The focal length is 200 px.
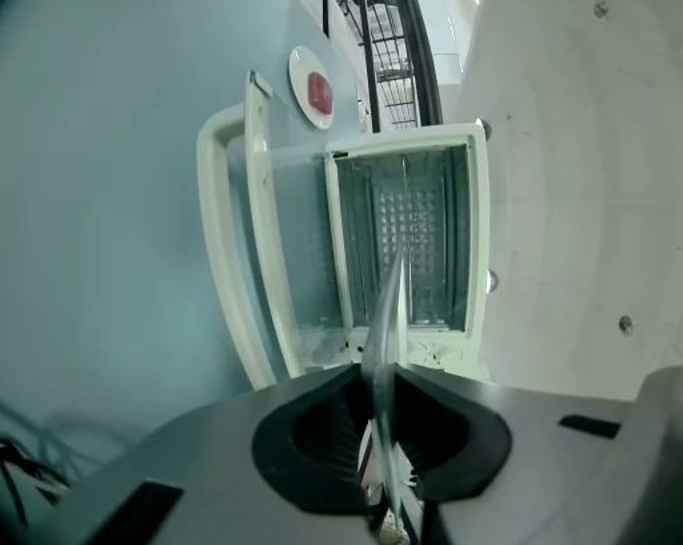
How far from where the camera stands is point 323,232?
1.115 ft

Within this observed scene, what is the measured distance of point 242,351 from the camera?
6.16 inches

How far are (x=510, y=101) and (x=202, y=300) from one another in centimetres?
491.3

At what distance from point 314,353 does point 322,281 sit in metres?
0.117

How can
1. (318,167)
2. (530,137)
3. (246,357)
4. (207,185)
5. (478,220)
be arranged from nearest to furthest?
(207,185), (246,357), (478,220), (318,167), (530,137)

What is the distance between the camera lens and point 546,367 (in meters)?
2.013

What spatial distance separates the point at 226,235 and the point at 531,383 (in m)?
3.888

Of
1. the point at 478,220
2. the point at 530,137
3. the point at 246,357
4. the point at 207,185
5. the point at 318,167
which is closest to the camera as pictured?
the point at 207,185

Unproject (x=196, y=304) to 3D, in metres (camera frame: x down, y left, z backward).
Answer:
(0.026, 0.117, -0.148)

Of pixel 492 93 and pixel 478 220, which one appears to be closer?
pixel 478 220

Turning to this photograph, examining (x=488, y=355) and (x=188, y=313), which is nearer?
(x=188, y=313)

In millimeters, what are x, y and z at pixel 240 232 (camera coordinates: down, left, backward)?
(-37, 97, -185)

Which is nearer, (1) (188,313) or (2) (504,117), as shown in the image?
(1) (188,313)

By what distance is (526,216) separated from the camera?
9.080ft

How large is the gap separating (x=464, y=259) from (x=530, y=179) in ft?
13.673

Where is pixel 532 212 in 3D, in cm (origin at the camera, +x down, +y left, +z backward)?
(-108.0, -342.4, -258.2)

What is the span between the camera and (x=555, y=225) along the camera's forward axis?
2.119m

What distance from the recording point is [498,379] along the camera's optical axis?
8.268ft

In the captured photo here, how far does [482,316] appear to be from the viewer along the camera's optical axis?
0.274m

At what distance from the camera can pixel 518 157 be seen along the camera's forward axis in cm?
258.7

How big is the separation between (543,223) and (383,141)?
402.5cm

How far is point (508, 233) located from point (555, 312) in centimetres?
188.2

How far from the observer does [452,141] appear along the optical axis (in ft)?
0.740
